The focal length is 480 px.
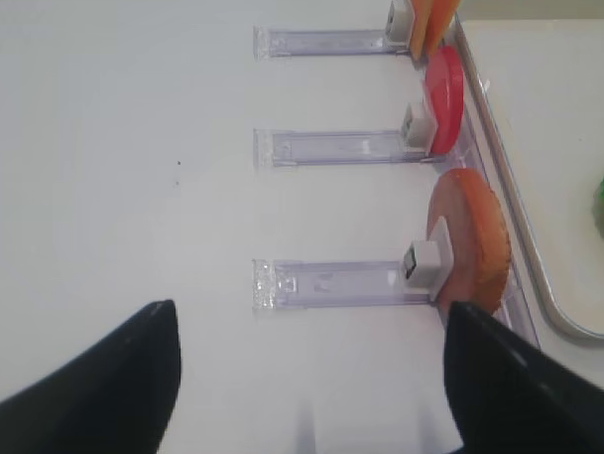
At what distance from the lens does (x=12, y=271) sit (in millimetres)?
356

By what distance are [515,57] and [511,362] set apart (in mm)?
468

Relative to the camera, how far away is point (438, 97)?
0.369 meters

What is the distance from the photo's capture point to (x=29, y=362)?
32.4cm

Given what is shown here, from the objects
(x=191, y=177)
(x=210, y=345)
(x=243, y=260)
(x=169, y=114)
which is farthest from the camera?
(x=169, y=114)

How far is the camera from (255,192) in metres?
0.393

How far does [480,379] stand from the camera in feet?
0.324

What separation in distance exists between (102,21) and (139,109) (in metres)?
0.138

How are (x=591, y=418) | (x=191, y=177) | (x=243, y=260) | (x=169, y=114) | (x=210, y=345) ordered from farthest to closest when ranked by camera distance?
(x=169, y=114)
(x=191, y=177)
(x=243, y=260)
(x=210, y=345)
(x=591, y=418)

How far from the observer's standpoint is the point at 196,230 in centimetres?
37.5

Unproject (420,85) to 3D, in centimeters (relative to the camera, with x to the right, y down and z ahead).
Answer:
(11.2, -13.4, 45.6)

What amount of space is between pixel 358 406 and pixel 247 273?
0.118m

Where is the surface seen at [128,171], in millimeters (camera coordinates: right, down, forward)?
(-143, -46, 402)

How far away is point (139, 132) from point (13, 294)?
0.162 meters

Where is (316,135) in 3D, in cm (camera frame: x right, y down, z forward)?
(1.3, -8.0, 42.3)

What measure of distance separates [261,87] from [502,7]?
0.889 feet

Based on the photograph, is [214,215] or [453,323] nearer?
[453,323]

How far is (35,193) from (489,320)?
0.383 m

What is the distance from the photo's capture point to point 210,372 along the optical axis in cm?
32.1

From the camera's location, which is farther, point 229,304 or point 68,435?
point 229,304

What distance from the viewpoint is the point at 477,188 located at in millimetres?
276

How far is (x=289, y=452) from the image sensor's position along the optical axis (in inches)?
11.70

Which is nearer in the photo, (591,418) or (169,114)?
(591,418)
